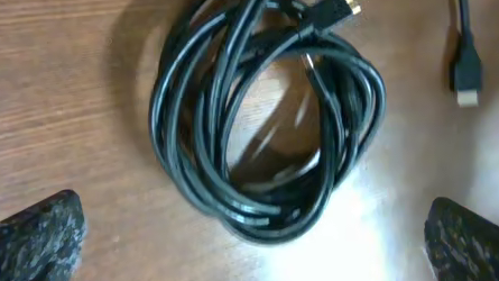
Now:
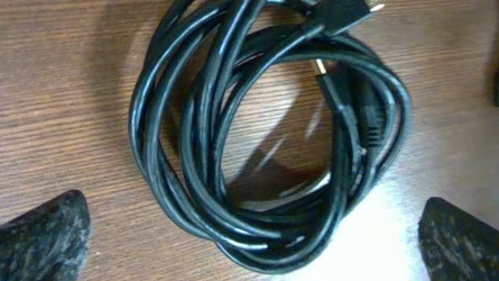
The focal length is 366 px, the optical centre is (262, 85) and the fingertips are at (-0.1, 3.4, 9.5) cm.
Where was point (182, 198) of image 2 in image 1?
[196, 182]
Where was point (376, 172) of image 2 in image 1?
[358, 151]
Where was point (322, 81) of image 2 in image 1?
[312, 74]
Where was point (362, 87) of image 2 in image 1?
[345, 77]
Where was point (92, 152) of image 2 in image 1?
[111, 145]
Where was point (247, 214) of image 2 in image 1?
[251, 193]
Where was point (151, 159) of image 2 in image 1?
[171, 149]
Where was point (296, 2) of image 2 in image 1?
[287, 6]
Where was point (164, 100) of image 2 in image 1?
[180, 96]
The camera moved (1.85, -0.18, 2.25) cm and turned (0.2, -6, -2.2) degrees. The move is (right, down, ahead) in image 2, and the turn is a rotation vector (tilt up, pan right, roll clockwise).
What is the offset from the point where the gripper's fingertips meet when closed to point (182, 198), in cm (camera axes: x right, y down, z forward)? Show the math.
Same point in image 1: (196, 182)
Lens distortion: small
Without the rotation = (196, 182) rotated by (-0.2, 6, 2.2) degrees = (231, 180)
Disparity in x = 231 - 182 = 49 px
Pixels from centre = 231 - 262 = -31 px
Depth = (focal length × move right - pixels from centre × move ahead) / disparity = (366 × 1.85 - (-31) × 2.25) / 49 = (677.1 - (-69.75)) / 49 = 746.85 / 49 = 15.2 cm
Right of the camera = (x - centre x) × depth / focal length = (182 - 262) × 15.2 / 366 = -3.3 cm
Down from the camera = (y - centre y) × depth / focal length = (198 - 85) × 15.2 / 366 = 4.7 cm
From the fingertips = (right, down, depth) - fingertips = (-3.3, 4.7, 15.2) - (-0.1, 3.4, 9.5) = (-3.2, 1.3, 5.7) cm
If I closed now, would that point be between the fingertips? no
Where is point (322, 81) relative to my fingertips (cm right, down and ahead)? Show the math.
Same point in image 1: (312, 74)
Lens distortion: small
Without the rotation = (312, 74) rotated by (-0.2, 6, 2.2) degrees = (352, 78)
Disparity in x = 352 - 322 = 30 px
Pixels from centre = 352 - 262 = 90 px
Depth = (focal length × move right - pixels from centre × move ahead) / disparity = (366 × 1.85 - 90 × 2.25) / 30 = (677.1 - 202.5) / 30 = 474.6 / 30 = 15.8 cm
Right of the camera = (x - centre x) × depth / focal length = (322 - 262) × 15.8 / 366 = 2.6 cm
Down from the camera = (y - centre y) × depth / focal length = (81 - 85) × 15.8 / 366 = -0.2 cm
From the fingertips = (right, down, depth) - fingertips = (2.6, -0.2, 15.8) - (-0.1, 3.4, 9.5) = (2.7, -3.6, 6.3) cm
If I closed now, would that point be between the fingertips? no
